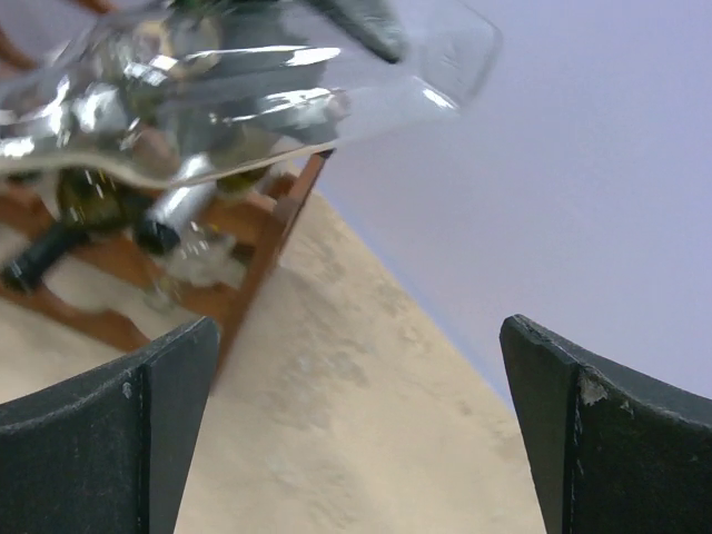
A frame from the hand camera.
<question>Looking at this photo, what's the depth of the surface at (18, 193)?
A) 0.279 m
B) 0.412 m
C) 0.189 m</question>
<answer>B</answer>
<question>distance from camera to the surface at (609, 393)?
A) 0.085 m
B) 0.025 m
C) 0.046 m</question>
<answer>A</answer>
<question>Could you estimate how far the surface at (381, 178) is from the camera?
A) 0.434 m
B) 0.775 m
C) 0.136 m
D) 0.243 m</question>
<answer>B</answer>
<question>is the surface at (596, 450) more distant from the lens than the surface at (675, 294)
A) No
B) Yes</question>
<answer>A</answer>
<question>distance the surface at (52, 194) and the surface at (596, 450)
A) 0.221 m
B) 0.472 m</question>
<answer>B</answer>
